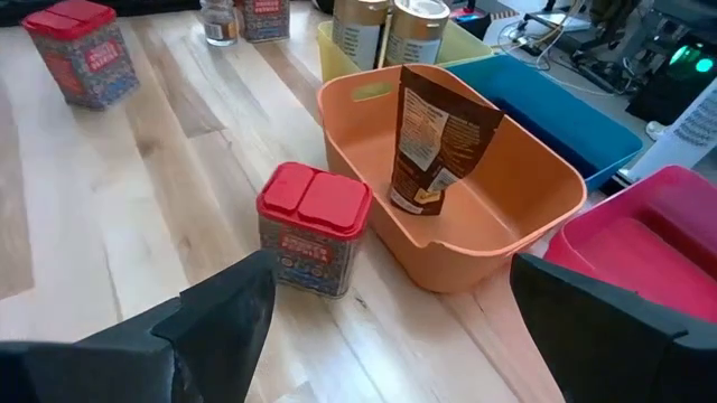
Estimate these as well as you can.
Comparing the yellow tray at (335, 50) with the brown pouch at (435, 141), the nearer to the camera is the brown pouch.
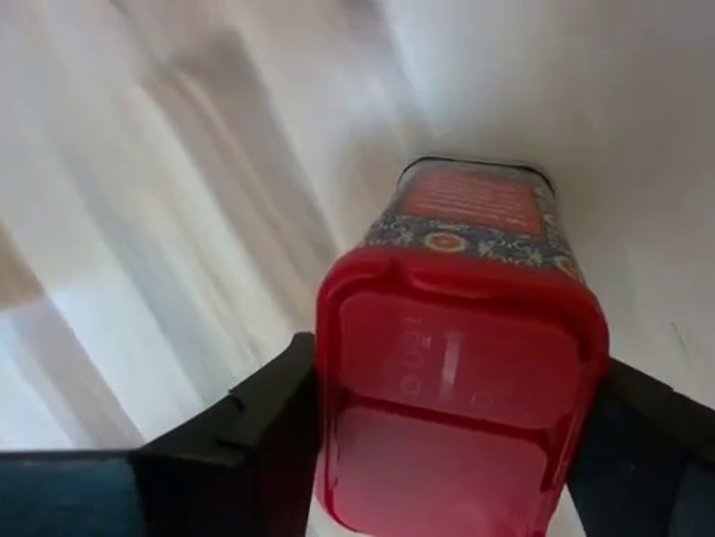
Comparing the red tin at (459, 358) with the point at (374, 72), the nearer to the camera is the red tin at (459, 358).
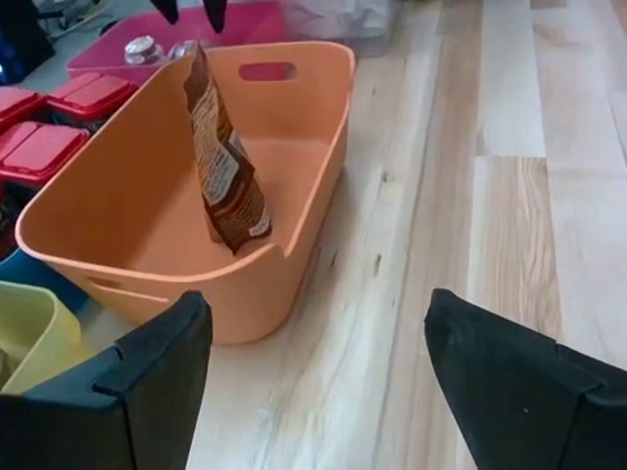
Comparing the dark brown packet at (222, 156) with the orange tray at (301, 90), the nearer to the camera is the dark brown packet.
